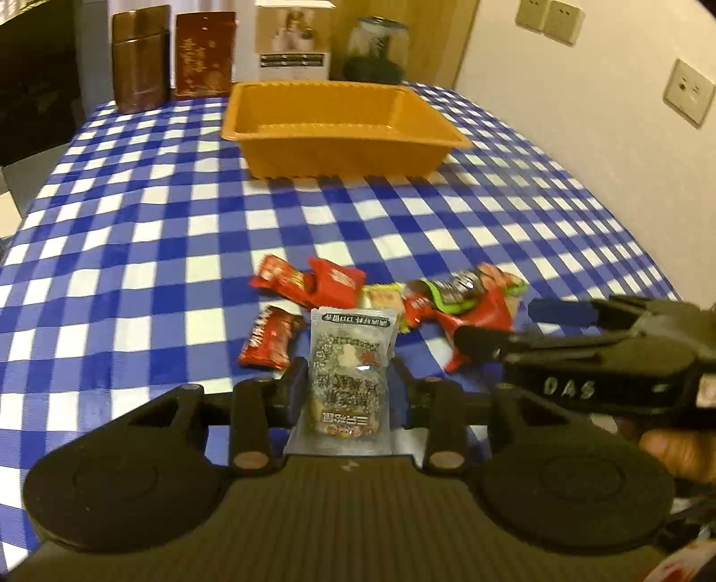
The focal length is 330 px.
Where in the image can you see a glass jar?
(377, 49)

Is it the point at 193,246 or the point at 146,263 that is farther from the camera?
the point at 193,246

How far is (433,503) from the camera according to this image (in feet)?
0.157

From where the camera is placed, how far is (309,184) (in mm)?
355

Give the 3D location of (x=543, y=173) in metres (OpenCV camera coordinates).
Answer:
(0.346, -0.195, 0.502)

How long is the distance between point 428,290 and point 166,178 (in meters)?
0.304

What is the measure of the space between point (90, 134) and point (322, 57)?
0.421 metres

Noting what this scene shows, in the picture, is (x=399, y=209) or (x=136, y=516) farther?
(x=399, y=209)

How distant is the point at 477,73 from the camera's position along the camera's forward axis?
68.0 centimetres

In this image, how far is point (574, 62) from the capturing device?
43.2cm

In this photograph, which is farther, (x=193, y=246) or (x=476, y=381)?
(x=193, y=246)

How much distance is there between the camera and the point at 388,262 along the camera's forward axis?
0.952 feet

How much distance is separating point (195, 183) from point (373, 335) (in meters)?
0.279

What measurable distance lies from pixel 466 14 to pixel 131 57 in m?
0.757

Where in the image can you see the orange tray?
(341, 130)

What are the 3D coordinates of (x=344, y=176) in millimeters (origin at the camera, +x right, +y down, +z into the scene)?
(-5, -122, 373)

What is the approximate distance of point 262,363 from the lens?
7.84 inches

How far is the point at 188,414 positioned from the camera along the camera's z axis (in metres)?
0.073

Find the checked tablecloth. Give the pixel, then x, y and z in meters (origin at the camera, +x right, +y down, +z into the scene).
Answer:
[134, 232], at (-0.200, -0.046, 0.263)

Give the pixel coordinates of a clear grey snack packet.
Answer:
(349, 372)

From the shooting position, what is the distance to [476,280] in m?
0.241
